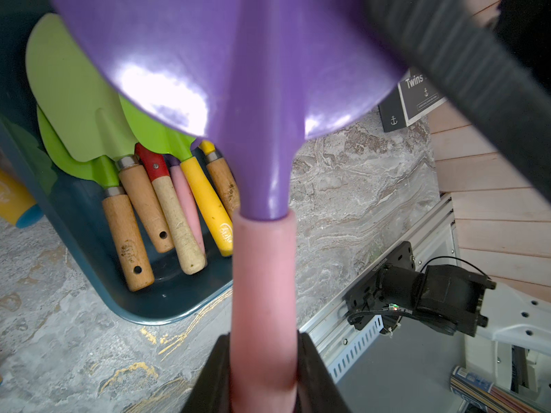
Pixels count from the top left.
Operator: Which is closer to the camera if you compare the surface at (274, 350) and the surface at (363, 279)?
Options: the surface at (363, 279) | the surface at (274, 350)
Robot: the surface at (274, 350)
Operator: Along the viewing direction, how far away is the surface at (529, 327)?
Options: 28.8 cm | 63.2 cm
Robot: 28.8 cm
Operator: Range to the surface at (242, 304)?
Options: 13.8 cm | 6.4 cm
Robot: 6.4 cm
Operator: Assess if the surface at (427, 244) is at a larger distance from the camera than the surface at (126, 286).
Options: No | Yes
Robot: Yes
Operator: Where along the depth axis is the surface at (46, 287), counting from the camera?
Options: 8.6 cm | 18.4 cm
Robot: 18.4 cm
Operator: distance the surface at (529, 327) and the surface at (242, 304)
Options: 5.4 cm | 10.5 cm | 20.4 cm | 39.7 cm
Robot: 39.7 cm
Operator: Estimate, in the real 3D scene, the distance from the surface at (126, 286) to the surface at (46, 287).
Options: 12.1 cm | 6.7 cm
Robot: 6.7 cm
